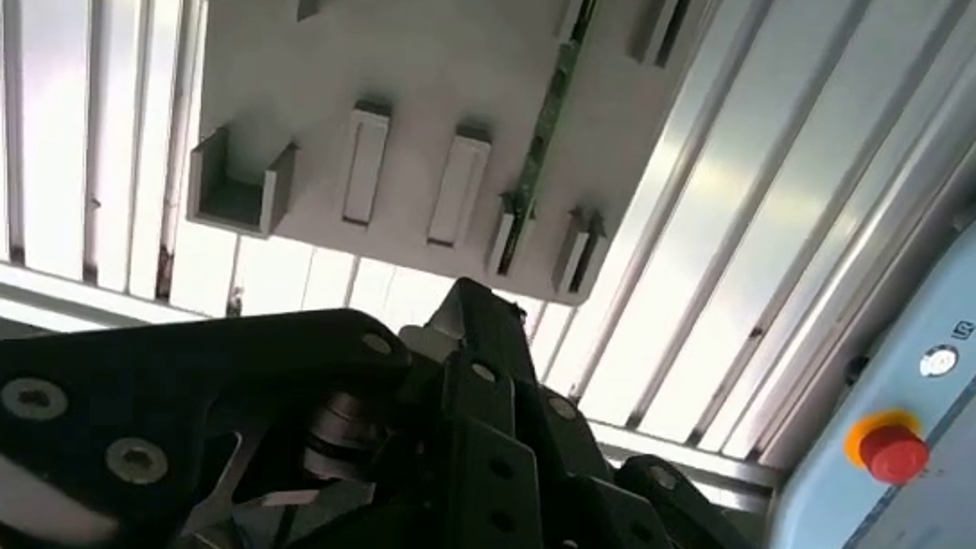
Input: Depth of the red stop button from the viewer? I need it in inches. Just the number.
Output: 13.7
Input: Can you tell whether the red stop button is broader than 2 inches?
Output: No
